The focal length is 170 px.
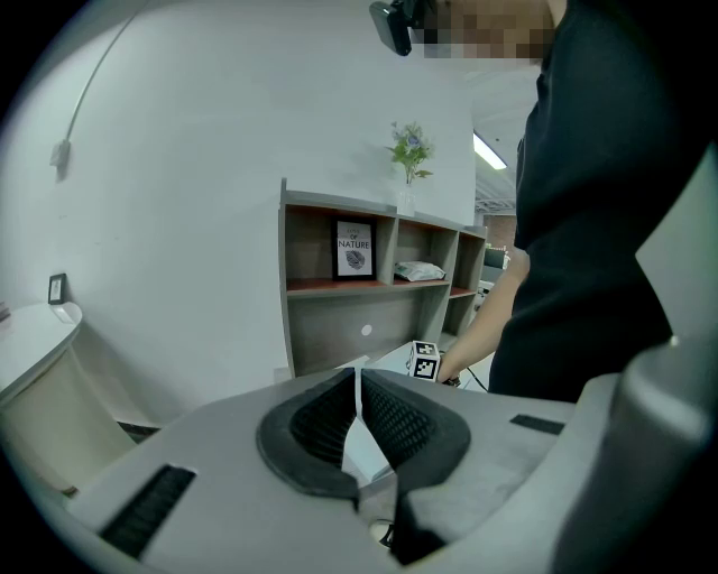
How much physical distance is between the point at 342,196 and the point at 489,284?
2866 millimetres

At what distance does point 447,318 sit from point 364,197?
2.597 ft

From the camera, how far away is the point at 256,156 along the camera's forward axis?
1.190 ft

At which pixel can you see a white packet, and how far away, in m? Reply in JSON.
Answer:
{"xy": [419, 270], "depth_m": 0.580}

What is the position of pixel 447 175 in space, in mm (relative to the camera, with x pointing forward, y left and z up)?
(661, -414, 531)

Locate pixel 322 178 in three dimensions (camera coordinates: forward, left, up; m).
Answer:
(0.460, 0.113, 0.334)

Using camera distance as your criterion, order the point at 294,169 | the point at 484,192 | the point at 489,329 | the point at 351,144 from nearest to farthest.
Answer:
the point at 489,329 → the point at 294,169 → the point at 351,144 → the point at 484,192

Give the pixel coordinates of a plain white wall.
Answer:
[181,203]

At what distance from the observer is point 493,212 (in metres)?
4.453

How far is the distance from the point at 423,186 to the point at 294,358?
0.853m

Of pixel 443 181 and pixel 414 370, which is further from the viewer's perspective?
pixel 443 181

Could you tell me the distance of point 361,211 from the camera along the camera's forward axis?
16.24 inches

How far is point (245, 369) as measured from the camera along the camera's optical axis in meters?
0.496

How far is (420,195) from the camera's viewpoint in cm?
62.4

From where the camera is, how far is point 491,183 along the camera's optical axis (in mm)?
2912

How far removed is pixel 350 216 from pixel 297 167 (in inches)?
8.63

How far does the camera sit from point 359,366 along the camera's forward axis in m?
0.549

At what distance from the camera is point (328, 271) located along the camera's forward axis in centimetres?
54.8

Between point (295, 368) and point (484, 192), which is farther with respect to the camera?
point (484, 192)
